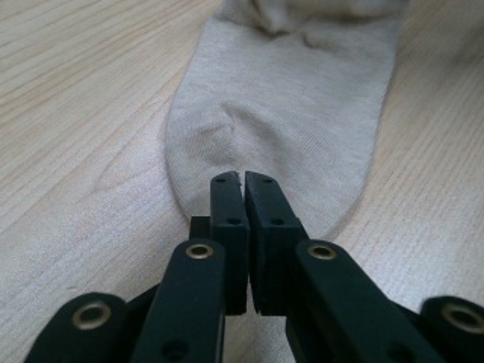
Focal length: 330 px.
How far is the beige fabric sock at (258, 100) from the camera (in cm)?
14.1
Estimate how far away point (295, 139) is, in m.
0.129
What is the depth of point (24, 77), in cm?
14.0
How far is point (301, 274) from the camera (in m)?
0.064
